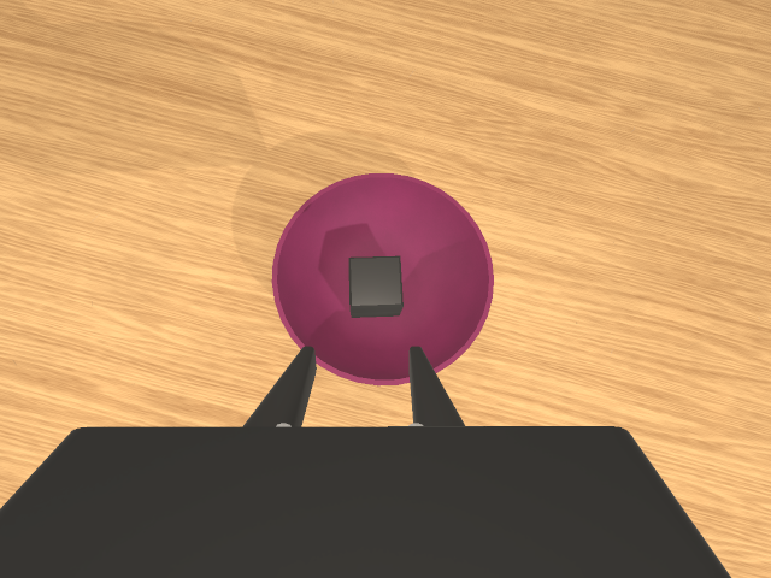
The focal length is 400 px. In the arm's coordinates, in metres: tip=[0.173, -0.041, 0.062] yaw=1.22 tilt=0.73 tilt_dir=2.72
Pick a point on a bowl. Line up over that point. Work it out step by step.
Bowl: pixel (429, 273)
Spot straight below the gripper: (362, 371)
Error right in the image ≈ 0.045 m
Error up in the image ≈ 0.067 m
Image right, in the arm's axes = (cos(yaw), sin(yaw)) = (cos(1.22), sin(1.22)) = (0.344, 0.939)
Image up, in the arm's axes = (-sin(yaw), cos(yaw)) = (-0.939, 0.344)
Move = error right * image right + error up * image up = 0.045 * (0.344, 0.939) + 0.067 * (-0.939, 0.344) = (-0.047, 0.065) m
Target = tip + move = (0.173, -0.041) + (-0.047, 0.065) = (0.126, 0.024) m
Length of the move = sqrt((-0.047)^2 + 0.065^2) = 0.080 m
Lined up to begin with (within 0.02 m)? 0.080 >= 0.02, so no
